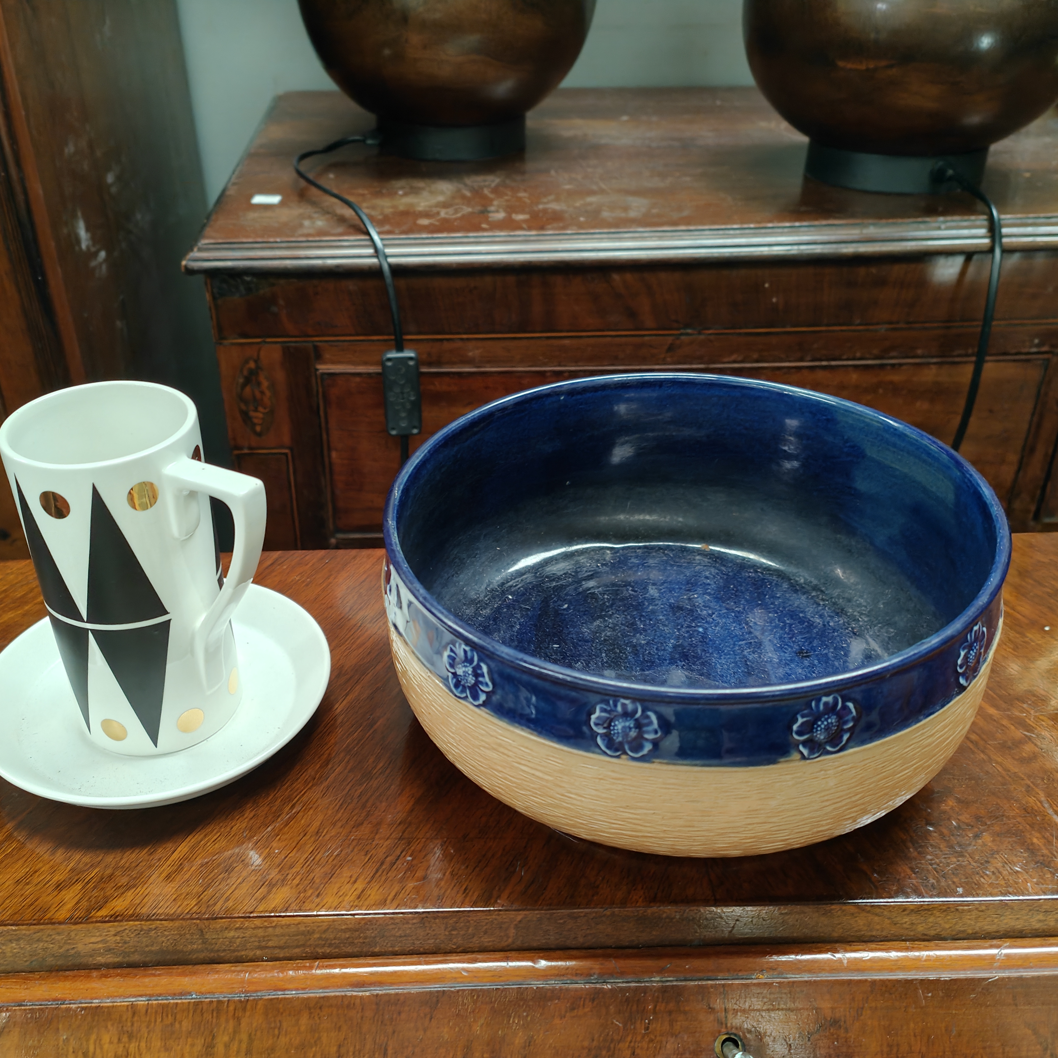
Operator: Any idea how wide the white ceramic mug at pixel <136, 559> is?
Robot: 8.4 centimetres.
Operator: Find the true width of the blue stoneware bowl at pixel <694, 609>.
Robot: 25.2 centimetres.
Operator: real length of the white ceramic mug at pixel <136, 559>?
Robot: 13.6 centimetres.
Operator: Judging from the image, how far is the blue stoneware bowl at pixel <694, 609> from the white ceramic mug at pixel <136, 559>?
Robot: 23.7 centimetres.
Operator: Give me the range from the camera to the white ceramic mug at pixel <136, 559>.
Robot: 46.2 centimetres.
